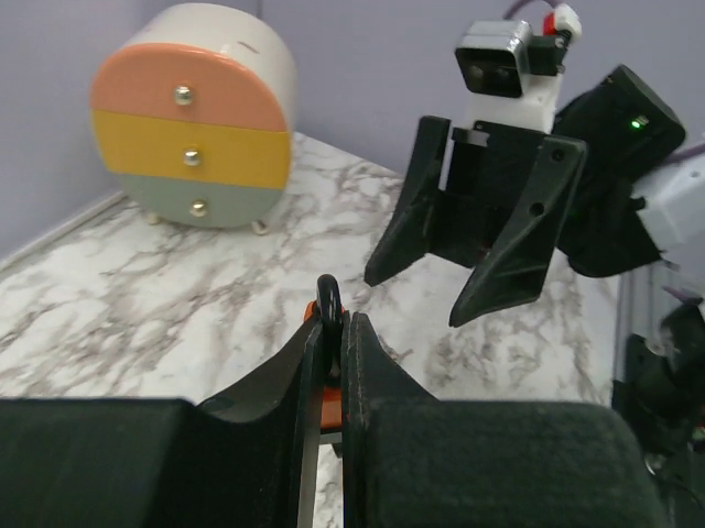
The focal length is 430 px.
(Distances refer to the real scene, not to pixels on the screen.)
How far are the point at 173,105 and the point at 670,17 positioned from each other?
2.027ft

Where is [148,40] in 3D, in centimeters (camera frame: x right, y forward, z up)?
(-21.4, 44.0, 23.7)

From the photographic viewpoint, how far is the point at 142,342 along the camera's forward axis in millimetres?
479

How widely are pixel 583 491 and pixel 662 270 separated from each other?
834 mm

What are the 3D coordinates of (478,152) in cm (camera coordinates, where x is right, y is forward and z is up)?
(8.3, 29.2, 8.0)

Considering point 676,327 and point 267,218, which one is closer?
point 676,327

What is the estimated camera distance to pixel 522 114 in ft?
0.882

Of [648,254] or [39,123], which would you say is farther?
[39,123]

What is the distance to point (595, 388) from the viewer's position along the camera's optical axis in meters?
0.529

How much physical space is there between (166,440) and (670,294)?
81.0 centimetres

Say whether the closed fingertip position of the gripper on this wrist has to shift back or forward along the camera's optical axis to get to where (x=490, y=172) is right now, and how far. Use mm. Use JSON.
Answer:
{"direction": "forward", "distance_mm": 136}

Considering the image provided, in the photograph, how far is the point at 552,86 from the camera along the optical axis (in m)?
0.258

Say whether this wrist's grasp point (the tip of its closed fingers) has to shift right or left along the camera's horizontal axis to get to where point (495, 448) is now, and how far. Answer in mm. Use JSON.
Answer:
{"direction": "right", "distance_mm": 17}

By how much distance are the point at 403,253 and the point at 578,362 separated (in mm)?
384

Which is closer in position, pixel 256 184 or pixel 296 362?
pixel 296 362

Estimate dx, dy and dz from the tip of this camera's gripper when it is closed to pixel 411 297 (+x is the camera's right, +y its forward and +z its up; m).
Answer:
(0.082, 0.438, -0.019)

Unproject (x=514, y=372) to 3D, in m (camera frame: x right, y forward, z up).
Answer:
(0.195, 0.529, -0.126)

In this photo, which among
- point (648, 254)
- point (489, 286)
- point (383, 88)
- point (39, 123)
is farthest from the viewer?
point (383, 88)

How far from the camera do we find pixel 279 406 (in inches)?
2.77

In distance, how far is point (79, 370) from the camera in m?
0.446

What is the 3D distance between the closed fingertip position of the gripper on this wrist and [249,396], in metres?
0.072

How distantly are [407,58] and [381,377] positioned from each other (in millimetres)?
730

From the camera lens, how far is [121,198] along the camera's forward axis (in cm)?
63.6

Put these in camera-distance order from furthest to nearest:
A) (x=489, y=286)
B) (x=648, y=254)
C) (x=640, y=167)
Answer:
(x=648, y=254), (x=640, y=167), (x=489, y=286)

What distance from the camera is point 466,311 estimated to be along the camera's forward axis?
242 mm

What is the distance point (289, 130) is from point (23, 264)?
14.54 inches

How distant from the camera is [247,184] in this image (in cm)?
54.7
